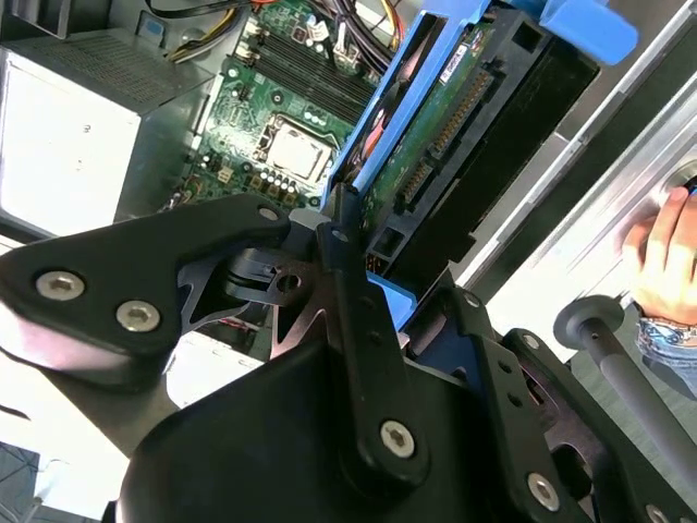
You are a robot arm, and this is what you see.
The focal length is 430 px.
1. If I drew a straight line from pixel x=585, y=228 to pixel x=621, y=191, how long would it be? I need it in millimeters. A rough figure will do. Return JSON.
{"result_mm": 50}
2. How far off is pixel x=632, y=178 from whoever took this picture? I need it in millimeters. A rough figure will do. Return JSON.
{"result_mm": 432}
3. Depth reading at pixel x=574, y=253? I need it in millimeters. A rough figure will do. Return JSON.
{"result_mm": 479}
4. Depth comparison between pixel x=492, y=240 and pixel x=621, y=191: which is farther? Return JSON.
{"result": "pixel x=621, y=191"}
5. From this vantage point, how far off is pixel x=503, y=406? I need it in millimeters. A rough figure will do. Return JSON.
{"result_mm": 83}
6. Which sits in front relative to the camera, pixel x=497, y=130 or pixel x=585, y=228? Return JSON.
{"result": "pixel x=497, y=130"}
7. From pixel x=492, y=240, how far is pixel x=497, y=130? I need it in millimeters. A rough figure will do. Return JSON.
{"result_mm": 186}
